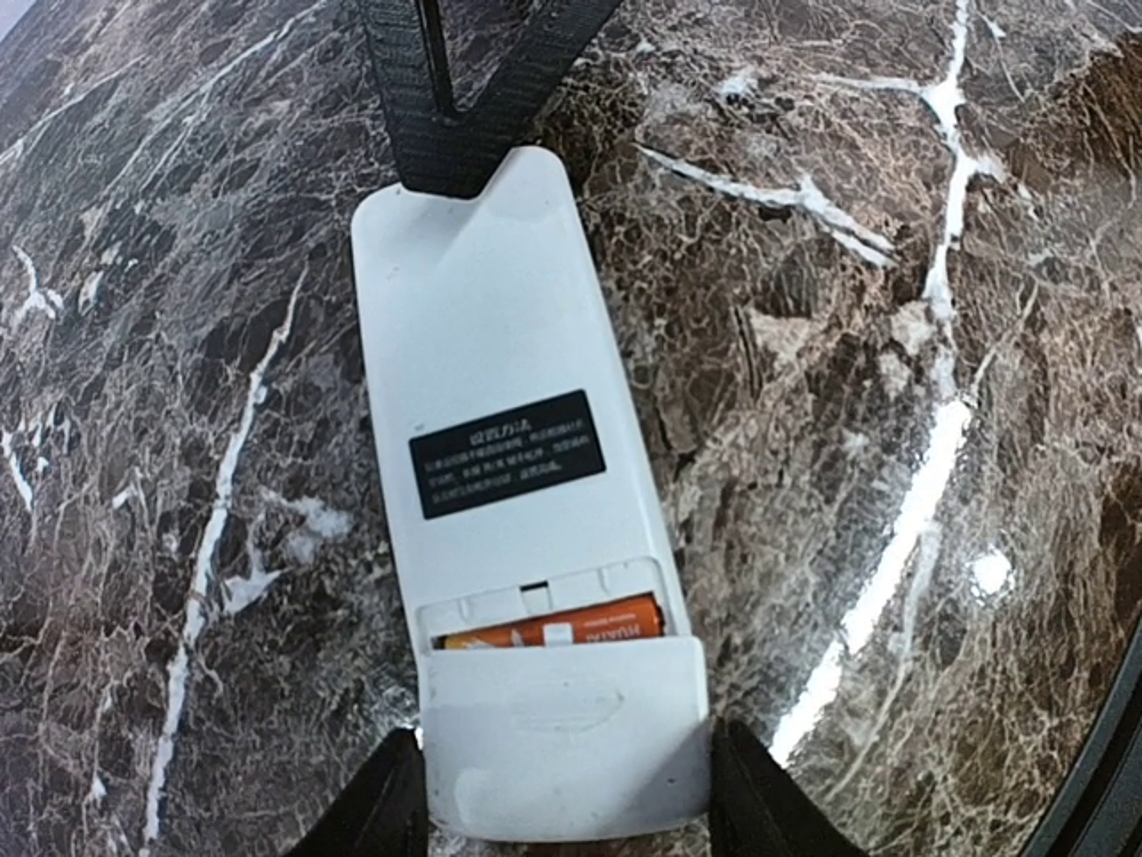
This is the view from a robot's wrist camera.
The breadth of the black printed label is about 1.6 centimetres.
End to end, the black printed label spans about 3.7 centimetres.
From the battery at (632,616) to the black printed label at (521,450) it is 3.8 centimetres.
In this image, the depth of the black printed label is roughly 11.8 centimetres.
